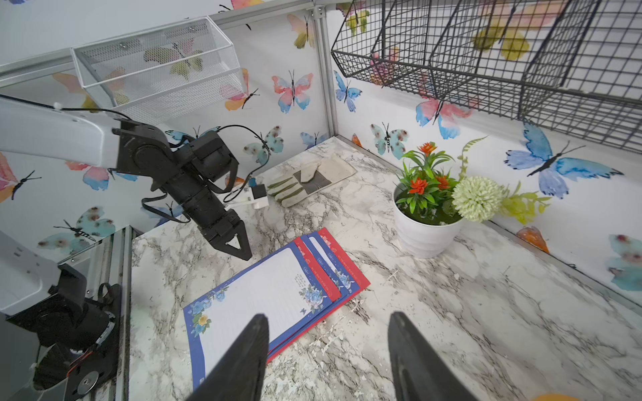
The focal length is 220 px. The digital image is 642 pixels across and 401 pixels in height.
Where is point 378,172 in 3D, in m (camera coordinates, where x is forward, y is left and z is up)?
(0.659, -0.163, 0.073)

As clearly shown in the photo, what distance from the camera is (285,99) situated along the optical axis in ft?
2.453

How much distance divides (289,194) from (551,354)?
0.569 meters

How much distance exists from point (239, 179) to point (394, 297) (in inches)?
24.28

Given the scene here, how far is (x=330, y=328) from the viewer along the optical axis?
38.3 centimetres

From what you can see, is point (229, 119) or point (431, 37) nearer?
point (431, 37)

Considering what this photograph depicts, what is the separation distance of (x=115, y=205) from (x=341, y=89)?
2.444ft

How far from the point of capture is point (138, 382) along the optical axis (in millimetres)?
370

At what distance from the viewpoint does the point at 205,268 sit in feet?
1.677

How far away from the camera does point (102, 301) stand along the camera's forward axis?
0.467m

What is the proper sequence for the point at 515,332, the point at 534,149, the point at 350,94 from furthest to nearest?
the point at 350,94 > the point at 534,149 > the point at 515,332

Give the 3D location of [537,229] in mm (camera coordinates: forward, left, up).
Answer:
(436, -418, -56)

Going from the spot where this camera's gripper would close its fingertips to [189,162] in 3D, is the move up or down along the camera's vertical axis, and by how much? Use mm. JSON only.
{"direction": "up", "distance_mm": 104}

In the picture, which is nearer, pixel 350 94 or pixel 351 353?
pixel 351 353

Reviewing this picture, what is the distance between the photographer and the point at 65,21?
438mm

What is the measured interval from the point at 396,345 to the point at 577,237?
0.512m

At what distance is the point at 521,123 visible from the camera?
388 millimetres

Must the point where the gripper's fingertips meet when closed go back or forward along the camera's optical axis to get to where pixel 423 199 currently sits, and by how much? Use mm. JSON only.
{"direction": "forward", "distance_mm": 266}

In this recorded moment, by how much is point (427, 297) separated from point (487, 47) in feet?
1.335

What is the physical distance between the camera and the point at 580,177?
1.161 feet

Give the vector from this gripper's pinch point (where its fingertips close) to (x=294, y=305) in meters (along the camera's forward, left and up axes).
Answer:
(0.318, 0.052, -0.133)

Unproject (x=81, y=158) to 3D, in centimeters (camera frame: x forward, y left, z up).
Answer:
(27.4, 29.6, 4.6)

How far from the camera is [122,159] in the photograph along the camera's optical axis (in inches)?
11.63

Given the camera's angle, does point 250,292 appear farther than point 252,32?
No

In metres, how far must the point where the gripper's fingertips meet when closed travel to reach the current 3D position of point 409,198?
0.313

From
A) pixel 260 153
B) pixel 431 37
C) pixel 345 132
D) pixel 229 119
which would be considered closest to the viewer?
pixel 431 37

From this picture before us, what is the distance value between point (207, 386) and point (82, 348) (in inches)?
21.70
